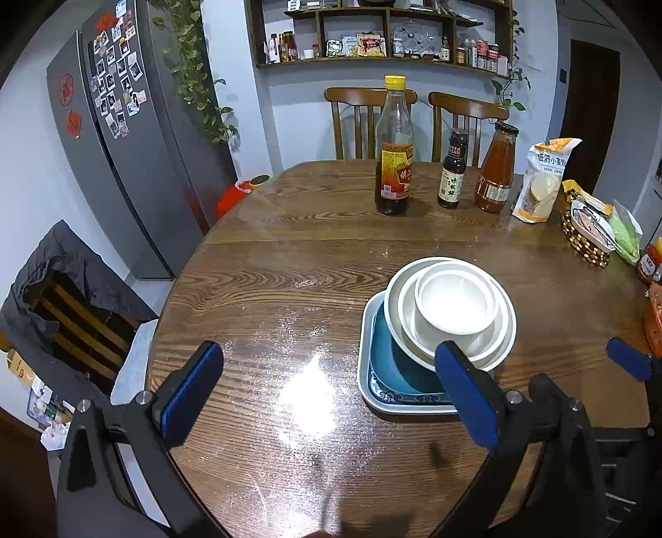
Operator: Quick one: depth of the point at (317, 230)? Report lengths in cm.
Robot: Roughly 42.7 centimetres
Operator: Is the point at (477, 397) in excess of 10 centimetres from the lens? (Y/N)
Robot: N
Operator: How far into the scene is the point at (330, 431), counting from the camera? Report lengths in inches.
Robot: Roughly 8.5 inches
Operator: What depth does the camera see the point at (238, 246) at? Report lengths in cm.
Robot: Roughly 41.6 centimetres
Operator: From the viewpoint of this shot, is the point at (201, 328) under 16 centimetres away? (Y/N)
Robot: N
